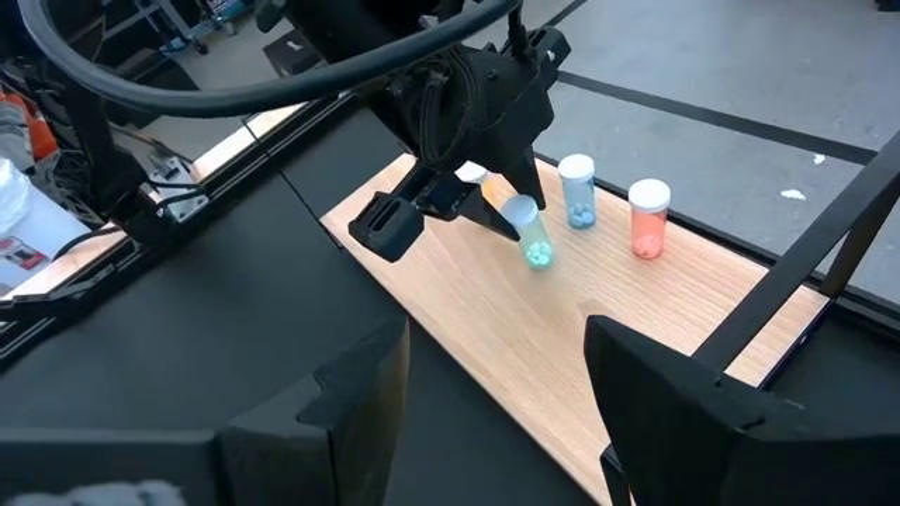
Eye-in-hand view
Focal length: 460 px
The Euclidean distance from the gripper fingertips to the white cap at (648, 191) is 0.244 meters.
